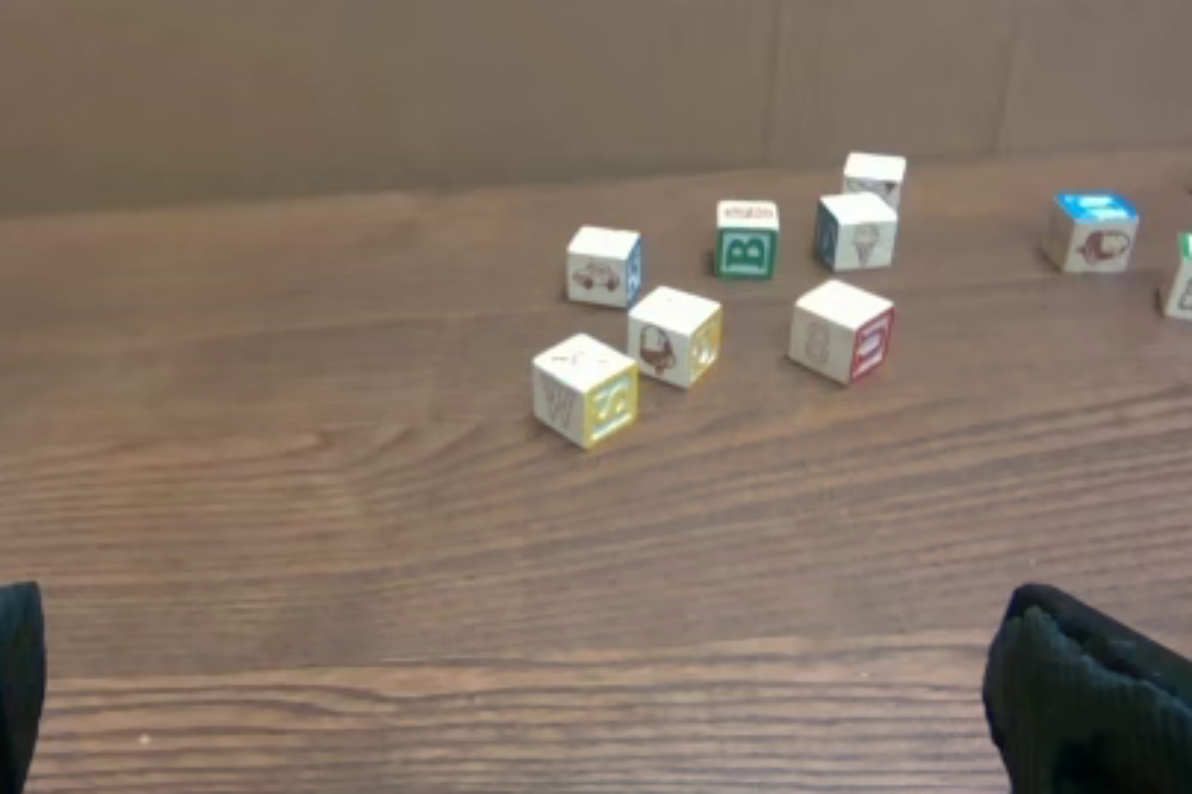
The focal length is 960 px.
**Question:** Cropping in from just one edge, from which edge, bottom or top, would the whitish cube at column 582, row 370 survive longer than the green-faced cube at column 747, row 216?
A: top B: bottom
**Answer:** A

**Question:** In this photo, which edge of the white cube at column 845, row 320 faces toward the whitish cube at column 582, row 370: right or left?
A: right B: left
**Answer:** B

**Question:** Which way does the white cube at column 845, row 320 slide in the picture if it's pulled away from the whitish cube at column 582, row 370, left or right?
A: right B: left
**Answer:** A

